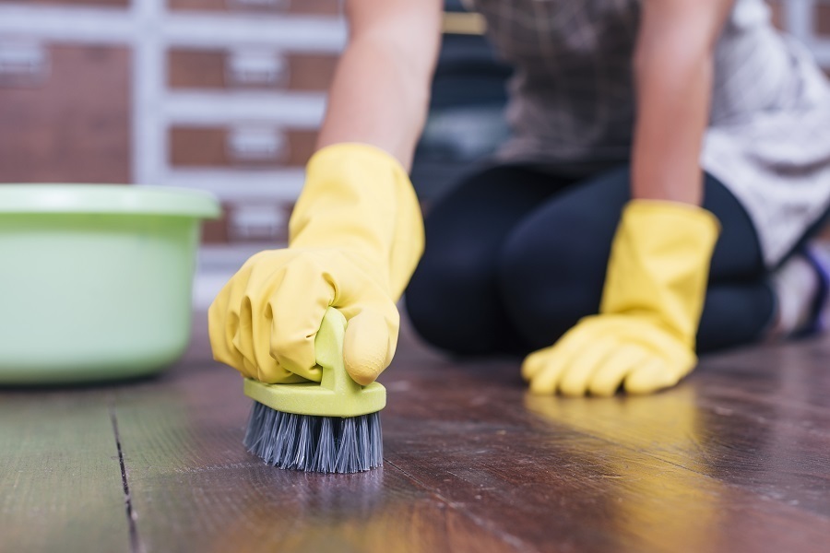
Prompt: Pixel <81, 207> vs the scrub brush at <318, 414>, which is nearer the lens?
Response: The scrub brush at <318, 414>.

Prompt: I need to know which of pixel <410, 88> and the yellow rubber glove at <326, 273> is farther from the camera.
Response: Pixel <410, 88>.

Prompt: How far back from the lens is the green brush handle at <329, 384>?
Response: ~0.78 m.

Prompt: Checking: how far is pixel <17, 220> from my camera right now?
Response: ~1.07 m.

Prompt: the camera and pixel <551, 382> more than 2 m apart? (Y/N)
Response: N.

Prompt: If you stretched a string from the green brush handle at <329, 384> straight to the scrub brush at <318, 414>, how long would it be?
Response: ~0.02 m.

